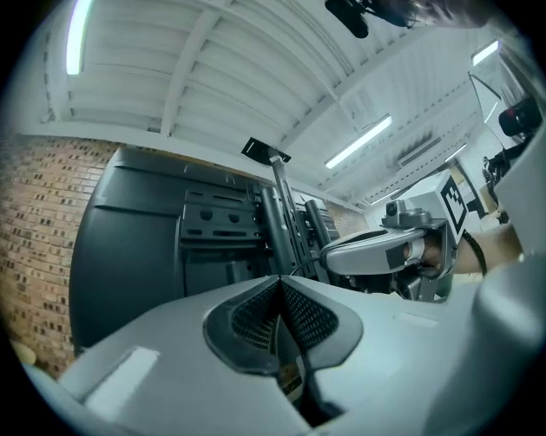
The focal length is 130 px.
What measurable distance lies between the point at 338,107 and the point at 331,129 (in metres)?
0.337

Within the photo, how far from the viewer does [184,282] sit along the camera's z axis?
240 millimetres

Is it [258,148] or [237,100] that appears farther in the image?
[237,100]

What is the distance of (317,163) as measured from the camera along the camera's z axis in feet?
6.526

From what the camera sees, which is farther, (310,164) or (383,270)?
(310,164)

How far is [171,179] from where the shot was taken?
1.062 feet

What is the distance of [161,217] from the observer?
0.266 metres

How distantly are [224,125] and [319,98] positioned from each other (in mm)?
1082

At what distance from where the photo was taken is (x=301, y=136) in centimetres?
143.9

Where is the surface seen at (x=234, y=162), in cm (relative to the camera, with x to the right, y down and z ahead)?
(-47.4, -68.5, 150.8)

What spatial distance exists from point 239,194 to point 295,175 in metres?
1.917

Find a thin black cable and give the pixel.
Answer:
[303,264]

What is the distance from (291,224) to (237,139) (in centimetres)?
145.6

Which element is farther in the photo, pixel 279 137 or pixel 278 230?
pixel 279 137

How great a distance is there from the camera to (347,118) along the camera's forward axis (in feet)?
3.766

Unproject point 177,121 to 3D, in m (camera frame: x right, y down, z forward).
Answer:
(-1.026, -1.018, 1.016)

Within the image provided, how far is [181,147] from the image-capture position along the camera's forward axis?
1108mm

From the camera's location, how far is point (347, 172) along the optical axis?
7.347 feet
